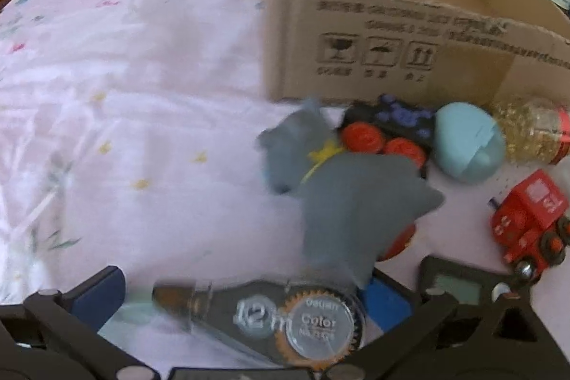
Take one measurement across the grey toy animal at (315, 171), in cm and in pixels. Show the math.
Real span ≈ 6.7 cm
Edge pixels: (269, 129), (393, 242)
Span in pixels = √((393 − 269)² + (242 − 129)²) = 168 px
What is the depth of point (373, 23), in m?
0.157
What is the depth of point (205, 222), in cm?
16.7
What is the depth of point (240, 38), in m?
0.247
